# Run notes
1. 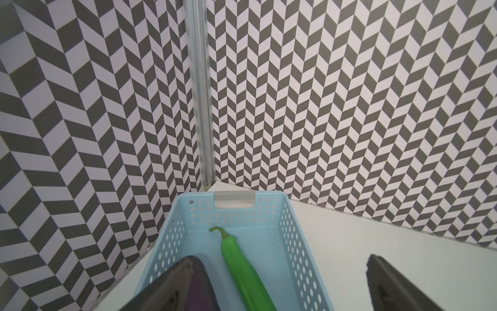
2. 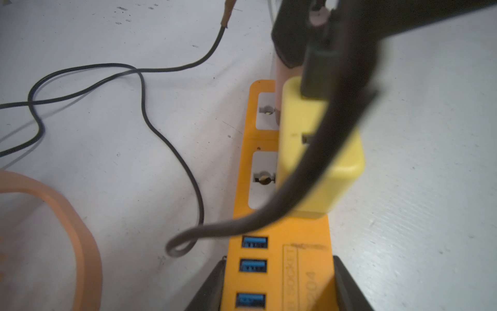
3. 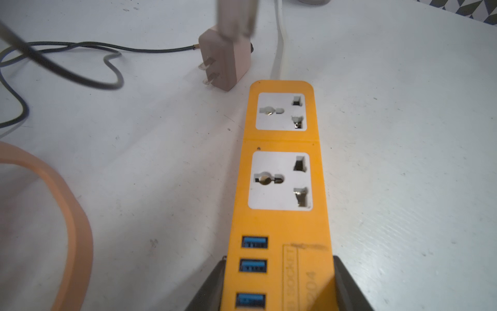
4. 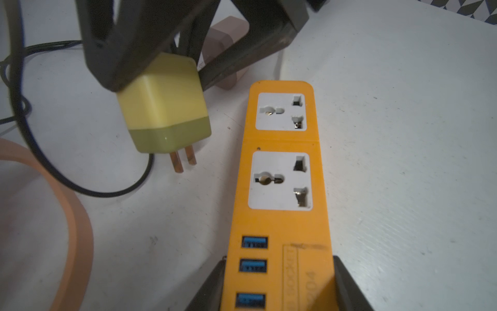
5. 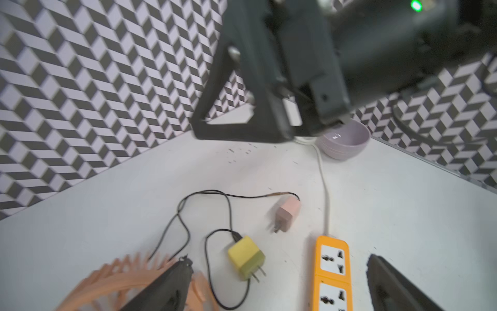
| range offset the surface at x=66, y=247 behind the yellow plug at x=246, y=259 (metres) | 0.044 |
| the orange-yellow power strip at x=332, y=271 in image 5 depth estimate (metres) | 0.234 |
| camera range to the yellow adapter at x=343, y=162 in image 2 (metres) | 0.064 |
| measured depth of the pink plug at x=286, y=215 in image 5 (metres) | 0.279 |
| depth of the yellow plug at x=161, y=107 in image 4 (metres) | 0.081 |
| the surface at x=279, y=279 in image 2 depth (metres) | 0.082 |
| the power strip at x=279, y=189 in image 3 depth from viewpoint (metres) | 0.099 |
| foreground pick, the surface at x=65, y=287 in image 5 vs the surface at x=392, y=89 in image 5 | surface at x=392, y=89 in image 5 |
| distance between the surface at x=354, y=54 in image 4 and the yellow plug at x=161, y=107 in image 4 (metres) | 0.231 |
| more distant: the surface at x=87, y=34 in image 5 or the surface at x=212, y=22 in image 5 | surface at x=212, y=22 in image 5 |
